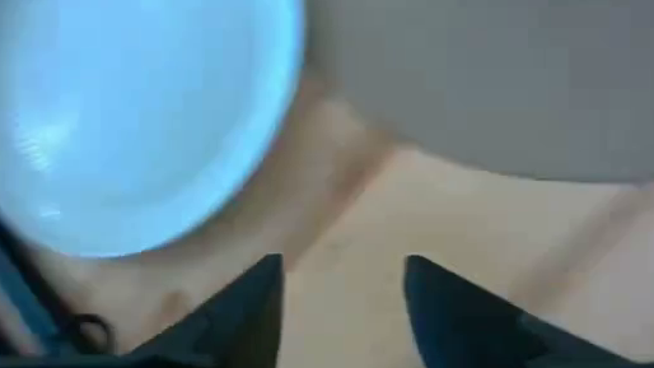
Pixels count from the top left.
So how far away from us is the point at [602, 154] in this picture?
A. 20cm
B. 40cm
A.
Which is the more distant of the point at [208, 61] and the point at [491, 308]?
A. the point at [208, 61]
B. the point at [491, 308]
A.
Checking: how far is the point at [312, 226] from my camera right now?
A. 15cm
B. 38cm
C. 60cm
D. 23cm
D.
distance from camera to the point at [116, 186]?
A. 58cm
B. 27cm
B.
The point at [564, 341] — depth?
A. 10cm
B. 6cm
C. 17cm
D. 29cm
B.
The point at [208, 61] from the point at [491, 308], distance?
A. 77cm
B. 24cm
C. 43cm
D. 140cm
B.
how far apart the point at [564, 341] and the point at [602, 154]
A. 17cm
B. 34cm
A.
